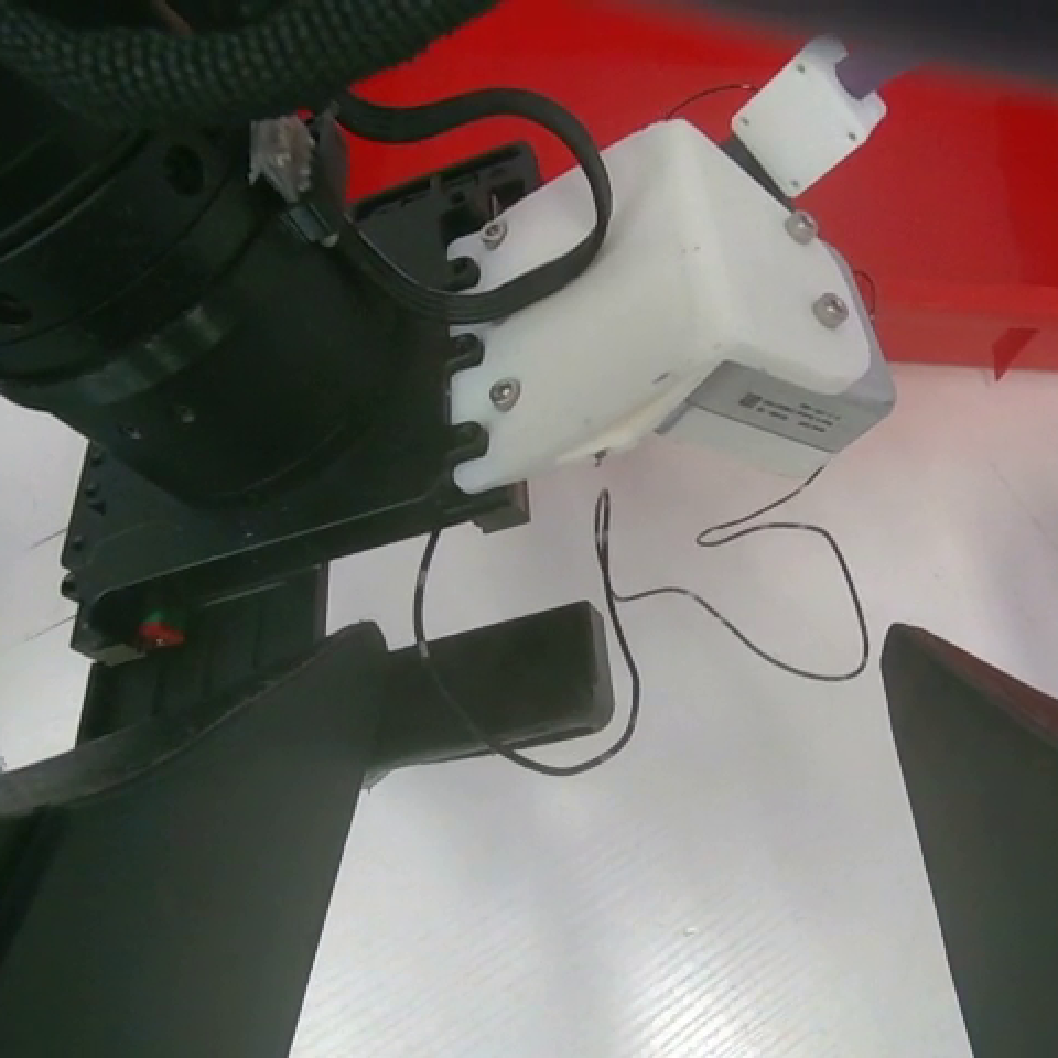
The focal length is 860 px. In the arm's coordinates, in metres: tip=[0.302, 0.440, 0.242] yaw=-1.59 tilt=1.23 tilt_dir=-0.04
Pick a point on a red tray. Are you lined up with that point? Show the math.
Red tray: at (1032, 230)
Where the gripper would land if lowered vertically: (611, 763)
Offset right in the picture ≈ 0.219 m
Offset up in the picture ≈ 0.271 m
Picture right, in the arm's axes = (cos(yaw), sin(yaw)) = (cos(-1.59), sin(-1.59)) = (-0.019, -1.000)
Picture up, in the arm's axes = (-sin(yaw), cos(yaw)) = (1.000, -0.019)
Move = offset right * picture right + offset up * picture up = 0.219 * (-0.019, -1.000) + 0.271 * (1.000, -0.019) = (0.267, -0.224) m
New position = tip + move = (0.302, 0.440) + (0.267, -0.224) = (0.569, 0.216) m
Distance to move = sqrt(0.267^2 + (-0.224)^2) = 0.349 m
Lined up (within 0.02 m)? 0.349 >= 0.02, so no
